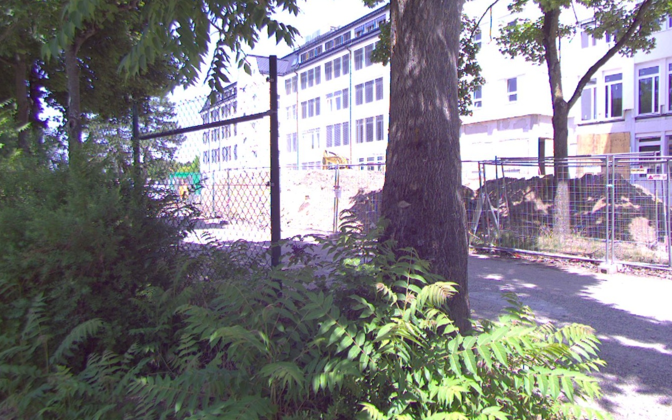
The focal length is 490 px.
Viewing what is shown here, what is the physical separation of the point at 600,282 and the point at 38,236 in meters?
7.67

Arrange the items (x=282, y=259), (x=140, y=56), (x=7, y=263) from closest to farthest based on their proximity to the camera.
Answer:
(x=140, y=56)
(x=7, y=263)
(x=282, y=259)

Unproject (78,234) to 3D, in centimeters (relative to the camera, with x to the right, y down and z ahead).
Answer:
(-174, 16, 333)

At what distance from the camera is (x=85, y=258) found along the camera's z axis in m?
3.43

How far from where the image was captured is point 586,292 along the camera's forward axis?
7.10m

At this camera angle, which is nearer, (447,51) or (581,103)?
(447,51)

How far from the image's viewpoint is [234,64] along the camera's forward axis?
2510 mm

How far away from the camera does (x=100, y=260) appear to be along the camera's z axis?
139 inches

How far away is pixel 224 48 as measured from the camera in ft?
7.69

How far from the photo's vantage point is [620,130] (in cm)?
3144

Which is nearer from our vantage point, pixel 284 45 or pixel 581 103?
pixel 284 45

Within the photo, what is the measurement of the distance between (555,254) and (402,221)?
8.39 m

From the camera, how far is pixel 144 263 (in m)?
4.45

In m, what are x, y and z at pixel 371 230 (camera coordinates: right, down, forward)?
(0.19, 0.10, 2.64)

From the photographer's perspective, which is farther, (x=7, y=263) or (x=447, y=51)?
(x=7, y=263)

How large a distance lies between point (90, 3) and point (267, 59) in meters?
1.38

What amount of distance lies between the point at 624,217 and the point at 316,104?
5286 centimetres

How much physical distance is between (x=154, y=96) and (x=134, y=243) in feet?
6.29

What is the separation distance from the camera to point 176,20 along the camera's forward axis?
2025 millimetres

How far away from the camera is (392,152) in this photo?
288 centimetres

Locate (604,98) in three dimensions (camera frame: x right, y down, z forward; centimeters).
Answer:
(1763, -700, 3225)

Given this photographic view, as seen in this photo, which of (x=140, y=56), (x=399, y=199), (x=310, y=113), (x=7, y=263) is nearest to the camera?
(x=140, y=56)

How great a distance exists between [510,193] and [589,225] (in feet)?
7.42
